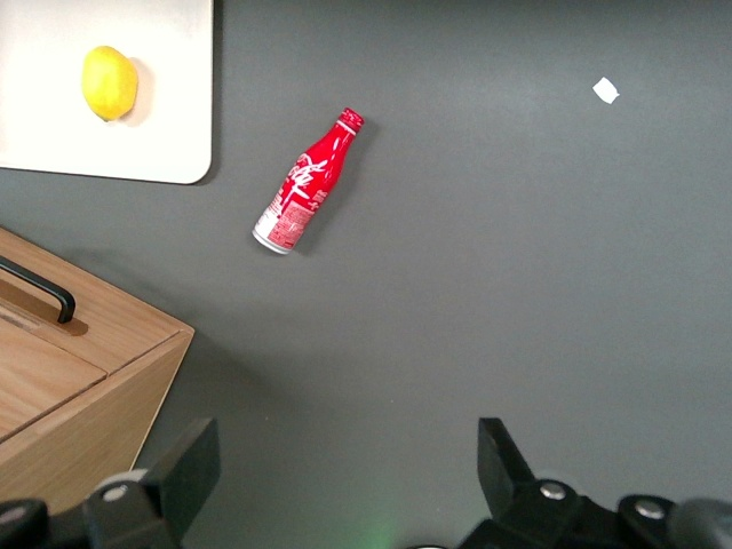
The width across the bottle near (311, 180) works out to 4.9 centimetres.
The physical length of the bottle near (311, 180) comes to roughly 18.6 centimetres.
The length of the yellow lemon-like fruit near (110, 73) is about 8.1 centimetres.
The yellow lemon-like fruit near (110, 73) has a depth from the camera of 49.9 centimetres.
